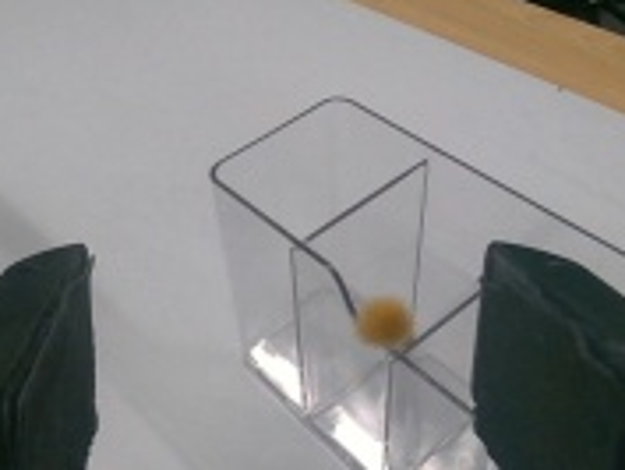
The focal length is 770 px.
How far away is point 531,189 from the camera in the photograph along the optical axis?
0.390 metres

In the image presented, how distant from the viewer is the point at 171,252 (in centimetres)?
36.9

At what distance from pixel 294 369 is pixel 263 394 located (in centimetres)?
3.7

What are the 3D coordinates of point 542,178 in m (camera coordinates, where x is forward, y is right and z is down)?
(0.395, 0.111, -0.027)

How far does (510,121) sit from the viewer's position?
428mm

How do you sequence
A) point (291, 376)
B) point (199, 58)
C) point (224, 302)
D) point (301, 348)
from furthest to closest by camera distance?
point (199, 58), point (224, 302), point (291, 376), point (301, 348)

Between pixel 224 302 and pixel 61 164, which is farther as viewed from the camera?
pixel 61 164

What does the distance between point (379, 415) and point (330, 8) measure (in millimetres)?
354

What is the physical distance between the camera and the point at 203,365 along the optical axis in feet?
1.051

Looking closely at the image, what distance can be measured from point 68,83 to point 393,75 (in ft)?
0.669

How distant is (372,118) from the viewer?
0.268 metres

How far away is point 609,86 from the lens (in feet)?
1.584

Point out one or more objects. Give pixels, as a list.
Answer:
- box [425, 341]

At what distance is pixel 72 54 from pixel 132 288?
8.82 inches

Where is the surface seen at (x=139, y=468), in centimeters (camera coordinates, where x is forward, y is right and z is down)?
(28.6, -6.6, 8.9)

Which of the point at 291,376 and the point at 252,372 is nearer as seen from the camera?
the point at 291,376

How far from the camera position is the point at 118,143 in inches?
17.00

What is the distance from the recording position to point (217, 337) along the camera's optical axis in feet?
1.085
